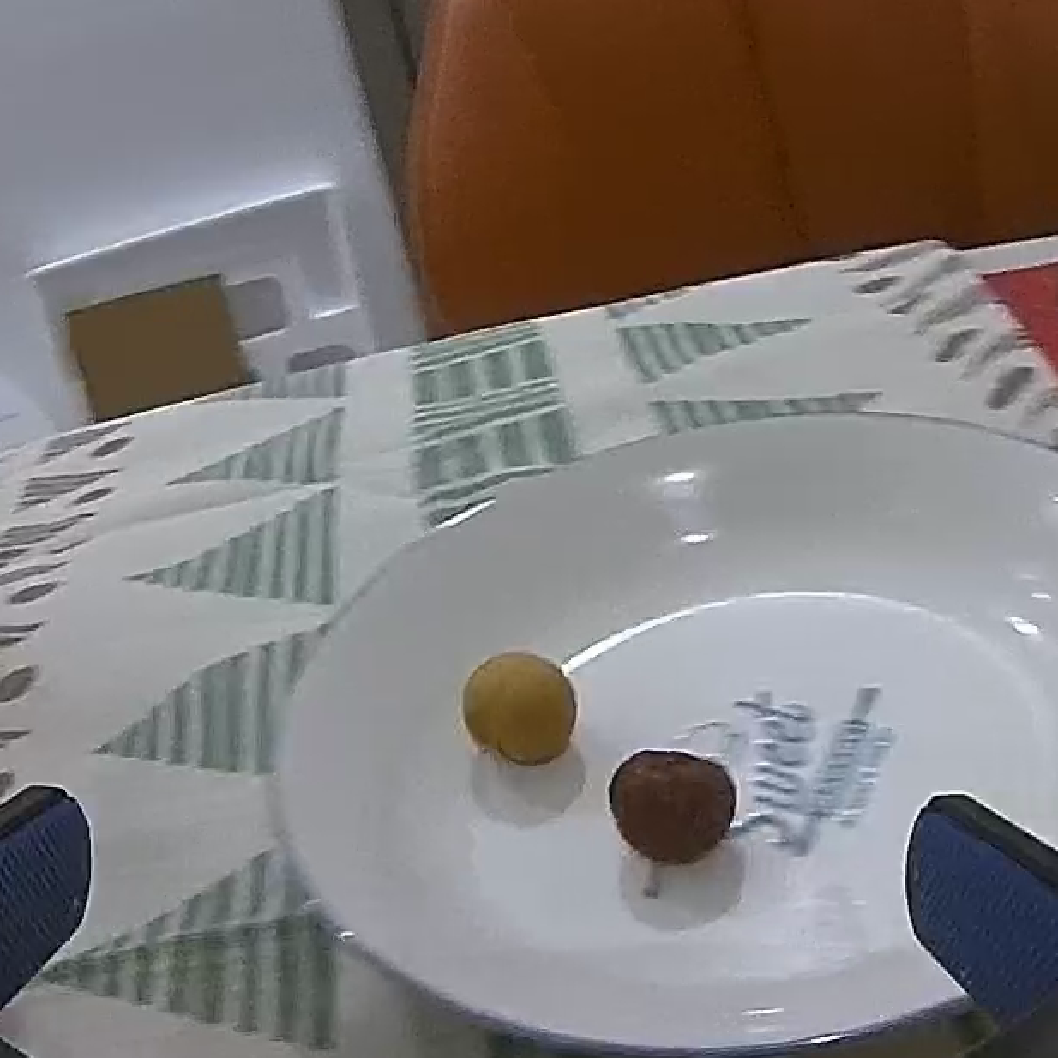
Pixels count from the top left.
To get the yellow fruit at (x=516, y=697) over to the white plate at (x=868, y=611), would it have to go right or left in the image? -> Right
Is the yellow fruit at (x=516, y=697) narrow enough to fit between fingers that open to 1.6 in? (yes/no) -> Yes
